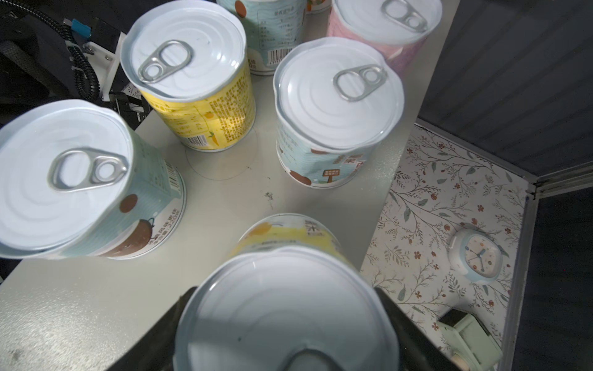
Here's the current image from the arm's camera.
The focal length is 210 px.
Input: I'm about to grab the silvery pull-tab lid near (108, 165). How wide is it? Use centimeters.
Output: It measures about 2.0 cm.
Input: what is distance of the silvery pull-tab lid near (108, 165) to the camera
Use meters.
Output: I'd estimate 0.101 m.
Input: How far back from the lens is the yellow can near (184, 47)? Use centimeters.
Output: I'd estimate 12.7 cm.
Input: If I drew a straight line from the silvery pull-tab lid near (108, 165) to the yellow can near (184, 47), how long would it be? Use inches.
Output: 3.1 in
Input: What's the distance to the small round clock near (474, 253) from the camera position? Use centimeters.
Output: About 46.7 cm from the camera.
